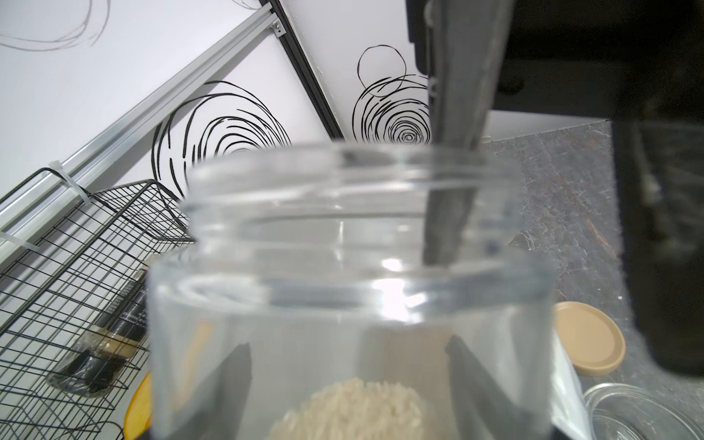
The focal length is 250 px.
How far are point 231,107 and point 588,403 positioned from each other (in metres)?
0.694

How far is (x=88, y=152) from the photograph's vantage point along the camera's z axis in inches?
11.28

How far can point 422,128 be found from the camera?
694 millimetres

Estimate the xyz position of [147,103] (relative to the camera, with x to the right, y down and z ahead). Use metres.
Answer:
(-0.281, -0.155, 0.341)

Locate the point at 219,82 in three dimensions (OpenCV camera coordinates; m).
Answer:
(-0.248, -0.251, 0.467)

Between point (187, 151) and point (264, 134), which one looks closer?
point (187, 151)

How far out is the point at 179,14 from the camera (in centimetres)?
40.5

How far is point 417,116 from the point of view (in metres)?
0.672

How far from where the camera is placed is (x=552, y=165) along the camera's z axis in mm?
494

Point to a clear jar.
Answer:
(350, 296)

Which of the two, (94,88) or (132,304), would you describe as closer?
(132,304)

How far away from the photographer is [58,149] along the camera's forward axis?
28.8cm

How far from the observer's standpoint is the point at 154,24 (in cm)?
37.5

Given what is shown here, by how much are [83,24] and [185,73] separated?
10.9 cm

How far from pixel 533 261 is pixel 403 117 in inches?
18.31

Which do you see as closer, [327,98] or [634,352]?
[634,352]

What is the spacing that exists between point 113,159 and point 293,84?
0.446m

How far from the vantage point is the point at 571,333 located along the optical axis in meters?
0.320
